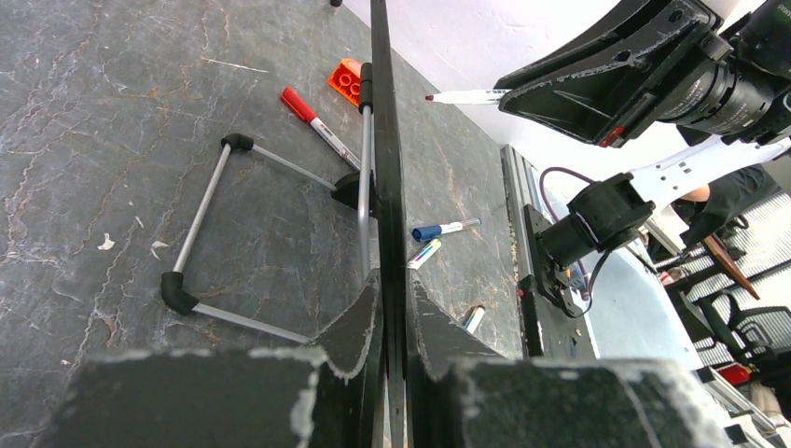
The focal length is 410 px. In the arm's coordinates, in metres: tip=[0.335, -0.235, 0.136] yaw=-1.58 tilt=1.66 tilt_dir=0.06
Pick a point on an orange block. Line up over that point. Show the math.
Orange block: at (344, 78)
Going straight down, the gripper lands at: (259, 396)
Error right in the picture ≈ 0.000 m
Error up in the picture ≈ 0.371 m
Picture right, in the arm's axes = (cos(yaw), sin(yaw)) = (cos(-1.58), sin(-1.58)) = (-0.009, -1.000)
Picture up, in the arm's axes = (-sin(yaw), cos(yaw)) = (1.000, -0.009)
Move = error right × picture right + error up × picture up = 0.000 × (-0.009, -1.000) + 0.371 × (1.000, -0.009) = (0.371, -0.003) m
Target = tip + move = (0.335, -0.235) + (0.371, -0.003) = (0.706, -0.238) m
Length of the move = √(0.371² + (-0.003)²) = 0.371 m
Already lined up (within 0.02 m)? 0.371 ≥ 0.02, so no
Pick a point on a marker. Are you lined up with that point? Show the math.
Marker: at (460, 97)
Going straight down, the gripper lands at: (259, 396)
Error right in the picture ≈ 0.041 m
Error up in the picture ≈ 0.168 m
Picture right, in the arm's axes = (cos(yaw), sin(yaw)) = (cos(-1.58), sin(-1.58)) = (-0.009, -1.000)
Picture up, in the arm's axes = (-sin(yaw), cos(yaw)) = (1.000, -0.009)
Move = error right × picture right + error up × picture up = 0.041 × (-0.009, -1.000) + 0.168 × (1.000, -0.009) = (0.168, -0.043) m
Target = tip + move = (0.335, -0.235) + (0.168, -0.043) = (0.503, -0.278) m
Length of the move = √(0.168² + (-0.043)²) = 0.173 m
Lined up (within 0.02 m)? 0.173 ≥ 0.02, so no
